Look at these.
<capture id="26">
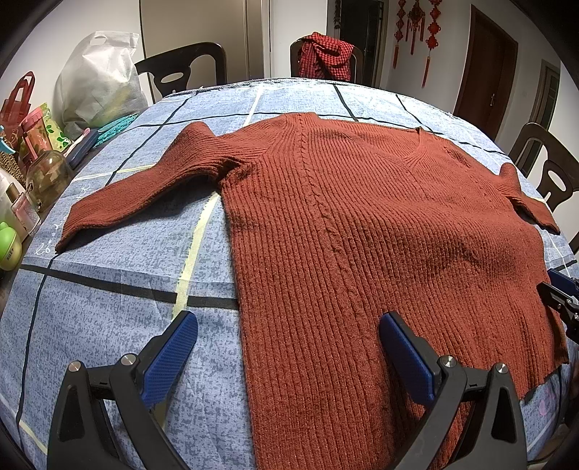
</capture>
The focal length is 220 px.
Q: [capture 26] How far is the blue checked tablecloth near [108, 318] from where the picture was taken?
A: 0.10 m
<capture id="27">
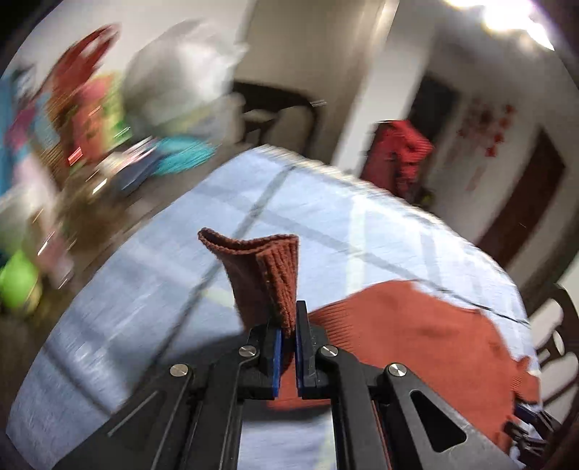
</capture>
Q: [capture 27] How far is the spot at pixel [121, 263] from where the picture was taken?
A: 0.19 m
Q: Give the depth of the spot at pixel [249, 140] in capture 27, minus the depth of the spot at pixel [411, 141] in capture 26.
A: 0.40 m
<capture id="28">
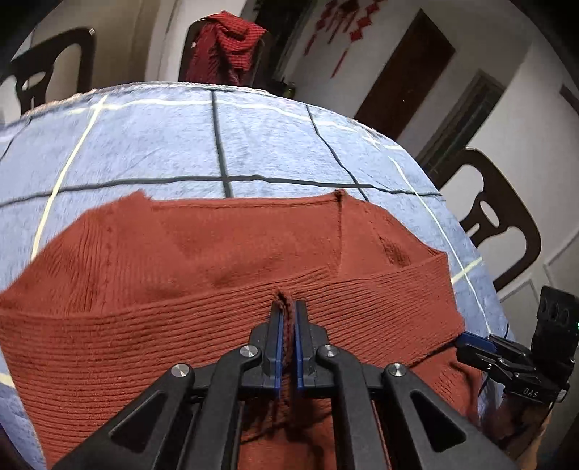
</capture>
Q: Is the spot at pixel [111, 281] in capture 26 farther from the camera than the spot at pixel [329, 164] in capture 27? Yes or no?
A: no
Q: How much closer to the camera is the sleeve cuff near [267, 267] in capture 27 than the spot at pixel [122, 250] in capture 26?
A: 0.06 m
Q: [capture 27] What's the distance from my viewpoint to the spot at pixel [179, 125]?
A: 0.47 m
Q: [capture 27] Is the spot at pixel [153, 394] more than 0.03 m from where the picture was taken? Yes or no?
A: yes
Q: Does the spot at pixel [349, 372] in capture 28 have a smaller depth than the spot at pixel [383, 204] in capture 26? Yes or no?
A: yes
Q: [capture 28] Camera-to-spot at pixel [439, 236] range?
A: 0.29 m
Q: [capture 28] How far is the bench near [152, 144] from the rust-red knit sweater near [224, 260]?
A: 0.16 m
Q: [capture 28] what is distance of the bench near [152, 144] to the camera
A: 0.18 m
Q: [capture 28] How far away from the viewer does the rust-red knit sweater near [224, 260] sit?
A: 0.13 m
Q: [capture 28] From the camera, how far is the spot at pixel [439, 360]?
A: 0.15 m
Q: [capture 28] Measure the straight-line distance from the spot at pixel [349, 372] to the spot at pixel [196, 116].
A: 0.29 m
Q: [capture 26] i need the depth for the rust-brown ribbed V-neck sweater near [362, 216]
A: 0.14 m
